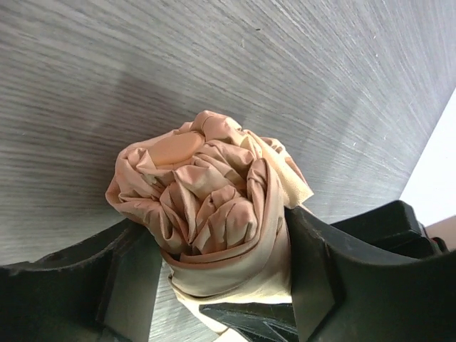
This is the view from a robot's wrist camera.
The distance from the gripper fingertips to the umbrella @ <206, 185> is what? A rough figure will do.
5 centimeters

